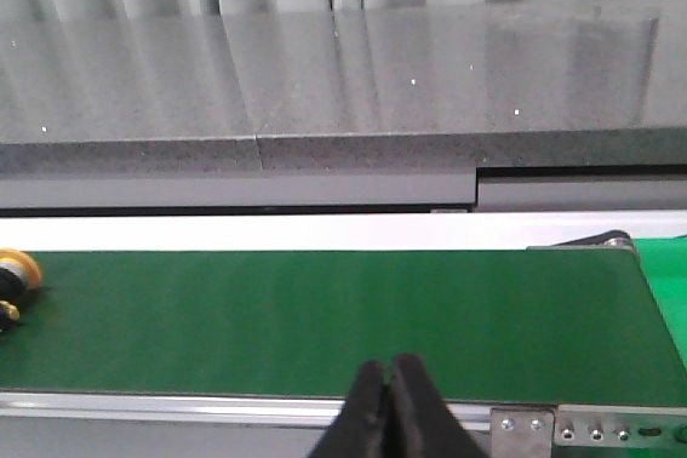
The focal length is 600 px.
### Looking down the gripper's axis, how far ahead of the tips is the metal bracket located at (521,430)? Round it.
17 cm

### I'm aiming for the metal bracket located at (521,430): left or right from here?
Right

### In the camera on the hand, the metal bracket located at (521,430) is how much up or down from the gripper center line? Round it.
14 cm down

